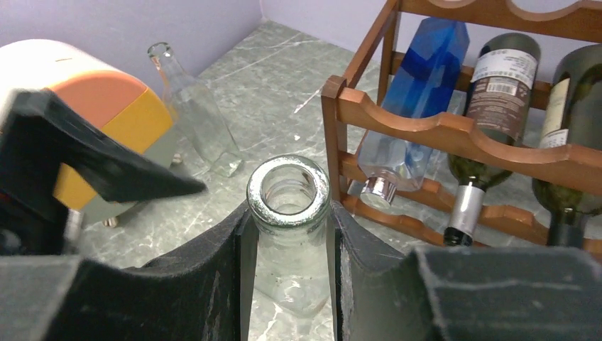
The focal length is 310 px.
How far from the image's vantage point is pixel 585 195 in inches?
12.18

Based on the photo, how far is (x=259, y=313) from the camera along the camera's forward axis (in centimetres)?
44.0

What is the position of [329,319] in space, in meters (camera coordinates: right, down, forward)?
(0.031, 0.209, 0.426)

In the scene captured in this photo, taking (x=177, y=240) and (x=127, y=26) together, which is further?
(x=127, y=26)

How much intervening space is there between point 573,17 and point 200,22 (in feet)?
2.23

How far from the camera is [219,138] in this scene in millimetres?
499

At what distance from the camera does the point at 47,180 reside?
0.595 feet

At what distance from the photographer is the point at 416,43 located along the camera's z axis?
1.416 ft

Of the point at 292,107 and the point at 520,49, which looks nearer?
the point at 520,49

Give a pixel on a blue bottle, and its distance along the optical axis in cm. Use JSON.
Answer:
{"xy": [419, 92], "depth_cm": 37.1}

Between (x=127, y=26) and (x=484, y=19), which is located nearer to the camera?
(x=484, y=19)

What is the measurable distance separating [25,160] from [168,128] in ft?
1.21

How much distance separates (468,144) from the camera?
0.27 m

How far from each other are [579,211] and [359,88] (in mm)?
437

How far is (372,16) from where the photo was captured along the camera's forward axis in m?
0.62

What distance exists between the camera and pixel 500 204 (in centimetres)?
36.4

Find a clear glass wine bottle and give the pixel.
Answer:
(288, 195)

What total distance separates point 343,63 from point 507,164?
0.51m

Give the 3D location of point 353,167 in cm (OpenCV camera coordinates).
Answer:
(5.8, -0.2, 38.1)
